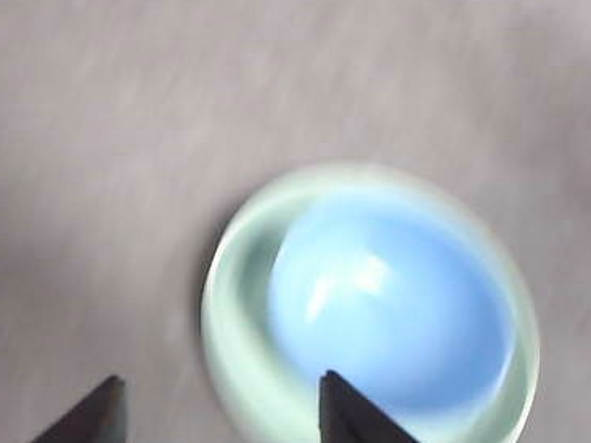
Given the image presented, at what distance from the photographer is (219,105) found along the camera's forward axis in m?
0.50

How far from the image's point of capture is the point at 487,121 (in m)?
0.56

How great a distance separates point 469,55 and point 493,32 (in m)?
0.04

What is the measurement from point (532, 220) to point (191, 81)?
0.845ft

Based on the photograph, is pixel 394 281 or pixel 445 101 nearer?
pixel 394 281

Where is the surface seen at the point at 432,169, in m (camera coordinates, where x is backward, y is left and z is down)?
(-0.527, -0.096, -0.037)

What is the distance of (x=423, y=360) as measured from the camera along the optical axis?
433mm

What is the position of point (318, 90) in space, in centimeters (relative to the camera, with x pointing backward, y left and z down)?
(-53.3, -1.7, -9.5)

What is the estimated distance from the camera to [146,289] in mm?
422

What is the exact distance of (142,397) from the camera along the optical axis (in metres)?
0.39

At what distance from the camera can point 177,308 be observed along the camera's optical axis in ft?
1.39

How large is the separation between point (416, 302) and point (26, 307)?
0.23 m

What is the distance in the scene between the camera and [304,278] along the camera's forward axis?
45.0 cm

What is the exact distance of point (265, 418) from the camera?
0.39 metres

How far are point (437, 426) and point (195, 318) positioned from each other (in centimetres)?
15.2

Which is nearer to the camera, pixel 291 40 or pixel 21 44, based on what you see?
pixel 21 44

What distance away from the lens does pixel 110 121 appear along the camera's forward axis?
47.0cm

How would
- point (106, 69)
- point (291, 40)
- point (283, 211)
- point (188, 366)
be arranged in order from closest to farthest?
point (188, 366) → point (283, 211) → point (106, 69) → point (291, 40)

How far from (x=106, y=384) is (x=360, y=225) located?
0.34 m

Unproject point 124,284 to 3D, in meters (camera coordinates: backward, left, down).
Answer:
(-0.420, 0.100, 0.037)

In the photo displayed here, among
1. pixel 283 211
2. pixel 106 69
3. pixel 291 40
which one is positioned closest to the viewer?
pixel 283 211

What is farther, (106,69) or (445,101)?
(445,101)

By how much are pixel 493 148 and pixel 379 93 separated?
0.09 metres
